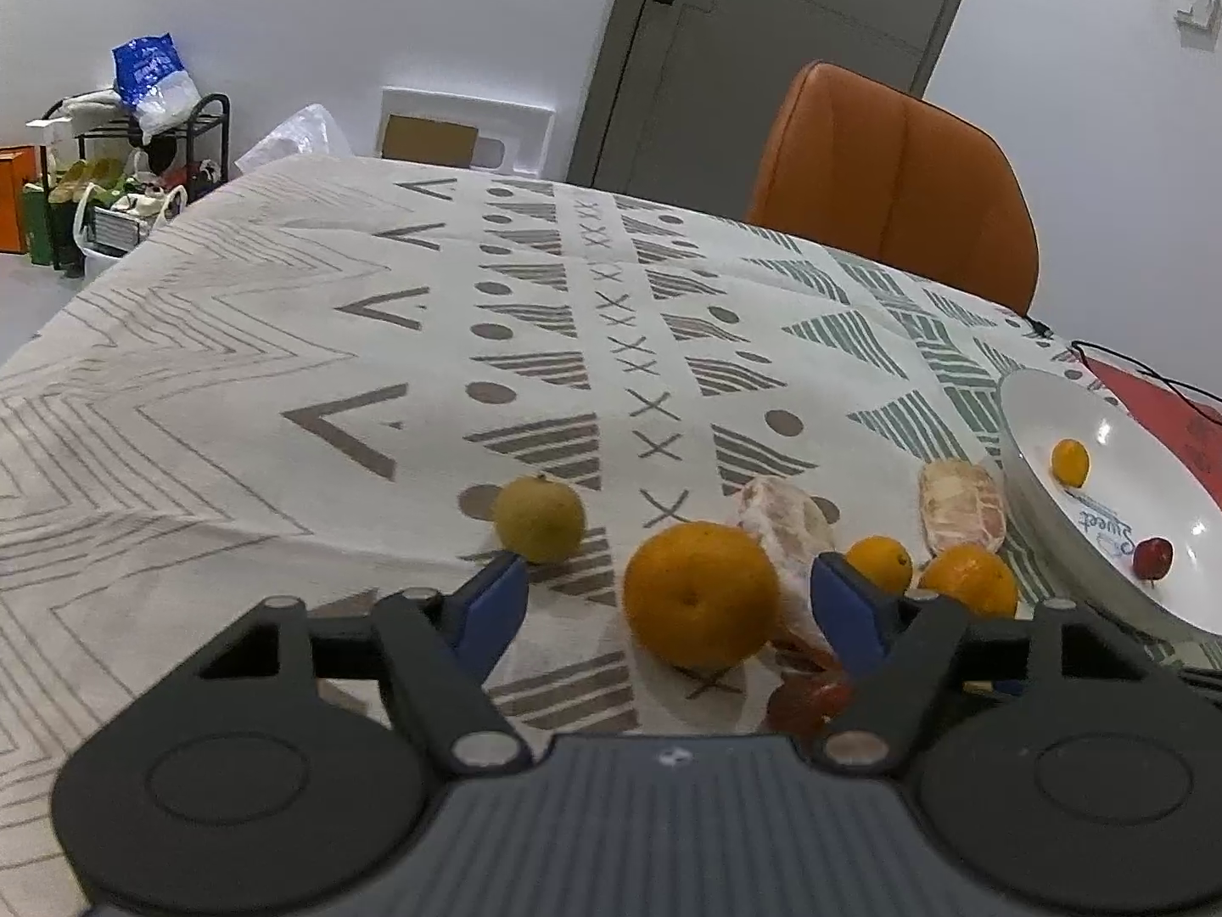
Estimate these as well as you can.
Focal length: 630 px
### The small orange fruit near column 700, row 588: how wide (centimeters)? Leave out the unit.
4.2

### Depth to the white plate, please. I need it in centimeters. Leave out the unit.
32.4

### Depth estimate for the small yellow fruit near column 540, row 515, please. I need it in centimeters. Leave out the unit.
17.7

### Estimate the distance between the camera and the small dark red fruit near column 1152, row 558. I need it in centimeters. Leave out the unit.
25.3

